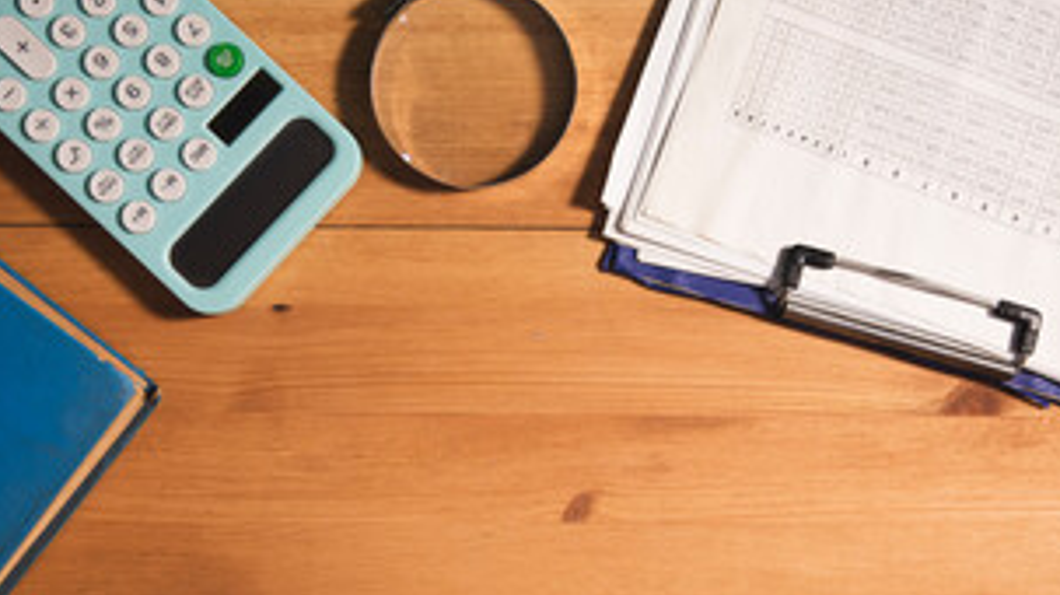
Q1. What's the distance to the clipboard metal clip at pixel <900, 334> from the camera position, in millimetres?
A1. 482

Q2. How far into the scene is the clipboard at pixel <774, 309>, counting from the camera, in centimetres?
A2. 48.3

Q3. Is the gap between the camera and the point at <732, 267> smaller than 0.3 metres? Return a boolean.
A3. false

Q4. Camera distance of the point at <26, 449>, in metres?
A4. 0.449

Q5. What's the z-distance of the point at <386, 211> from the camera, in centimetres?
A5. 49.1

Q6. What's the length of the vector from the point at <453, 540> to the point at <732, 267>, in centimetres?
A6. 15.1

